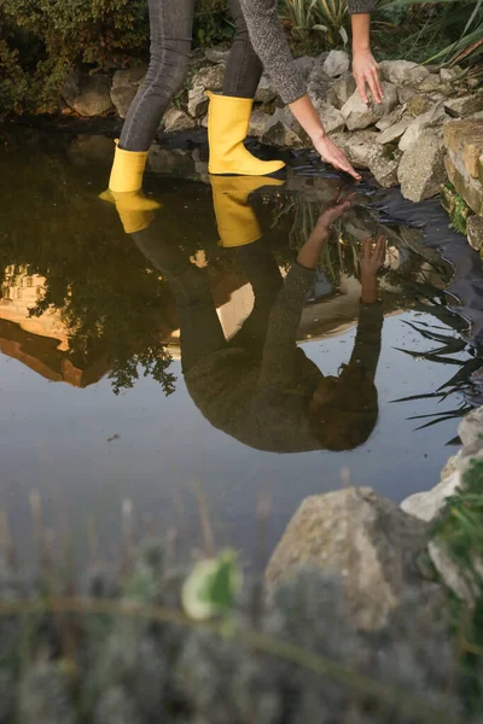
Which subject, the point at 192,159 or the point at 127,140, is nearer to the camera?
the point at 127,140

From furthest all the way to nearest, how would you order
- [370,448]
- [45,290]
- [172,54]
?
[172,54] > [45,290] > [370,448]

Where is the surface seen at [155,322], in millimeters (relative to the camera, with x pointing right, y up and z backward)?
(-295, 134, -3197)

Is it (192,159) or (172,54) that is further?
(192,159)

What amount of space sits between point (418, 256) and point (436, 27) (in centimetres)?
185

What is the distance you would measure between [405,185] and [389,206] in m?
0.14

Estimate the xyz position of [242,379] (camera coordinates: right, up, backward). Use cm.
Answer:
(0, -5, -275)

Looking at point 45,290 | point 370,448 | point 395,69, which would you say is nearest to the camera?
point 370,448

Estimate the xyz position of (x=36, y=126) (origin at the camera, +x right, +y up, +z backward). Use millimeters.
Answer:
(-1470, 1696, -6727)

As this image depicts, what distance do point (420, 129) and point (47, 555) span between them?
3970 millimetres

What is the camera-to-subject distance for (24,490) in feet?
7.14

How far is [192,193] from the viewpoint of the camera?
4.74 meters

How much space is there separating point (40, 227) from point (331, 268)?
1.42m

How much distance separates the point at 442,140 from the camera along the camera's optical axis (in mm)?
4363

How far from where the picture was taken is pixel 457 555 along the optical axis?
52.6 inches

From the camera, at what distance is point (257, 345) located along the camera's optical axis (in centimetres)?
299

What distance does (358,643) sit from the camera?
103cm

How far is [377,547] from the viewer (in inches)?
52.6

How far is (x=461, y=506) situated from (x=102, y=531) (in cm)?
86

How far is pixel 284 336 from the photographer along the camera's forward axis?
3.05 meters

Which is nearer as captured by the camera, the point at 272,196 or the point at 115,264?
the point at 115,264

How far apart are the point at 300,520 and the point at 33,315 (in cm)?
202

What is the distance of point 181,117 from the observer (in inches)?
249
